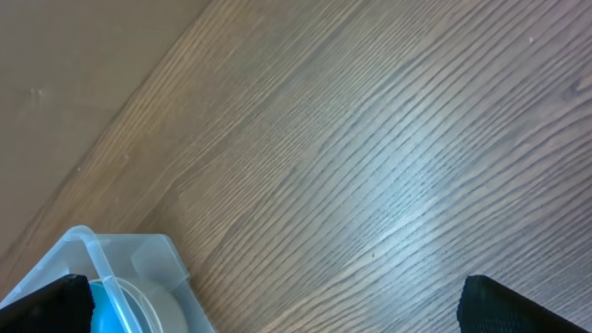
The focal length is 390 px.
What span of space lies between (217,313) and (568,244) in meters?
0.38

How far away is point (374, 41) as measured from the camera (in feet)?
1.38

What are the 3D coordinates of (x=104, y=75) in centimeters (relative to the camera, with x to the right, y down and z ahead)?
(-25.8, -12.2, 49.9)

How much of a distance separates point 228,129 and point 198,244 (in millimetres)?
154

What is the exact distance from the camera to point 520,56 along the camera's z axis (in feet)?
1.20

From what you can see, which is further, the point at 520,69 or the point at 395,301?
the point at 395,301

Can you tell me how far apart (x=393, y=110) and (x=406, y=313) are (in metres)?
0.20

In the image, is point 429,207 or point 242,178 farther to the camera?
point 242,178

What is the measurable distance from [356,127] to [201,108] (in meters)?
0.21

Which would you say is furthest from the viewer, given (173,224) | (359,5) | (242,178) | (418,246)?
(173,224)

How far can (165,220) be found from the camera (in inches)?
20.62

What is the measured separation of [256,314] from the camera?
463 millimetres

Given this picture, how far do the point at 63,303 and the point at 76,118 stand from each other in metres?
0.53

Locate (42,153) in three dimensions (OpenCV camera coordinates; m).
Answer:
(-0.369, -0.019, 0.536)

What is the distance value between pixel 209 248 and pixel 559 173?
0.38 metres

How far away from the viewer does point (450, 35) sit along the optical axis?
39.0 cm

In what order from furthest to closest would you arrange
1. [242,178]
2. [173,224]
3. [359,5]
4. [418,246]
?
[173,224] > [242,178] > [359,5] > [418,246]

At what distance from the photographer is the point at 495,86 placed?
0.37m

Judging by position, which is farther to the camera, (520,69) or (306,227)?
(306,227)

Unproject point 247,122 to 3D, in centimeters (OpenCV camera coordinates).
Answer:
(-6.1, -5.5, 47.8)

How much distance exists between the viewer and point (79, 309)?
0.09 m

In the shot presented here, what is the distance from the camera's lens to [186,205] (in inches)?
20.07

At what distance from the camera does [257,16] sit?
48.0 cm
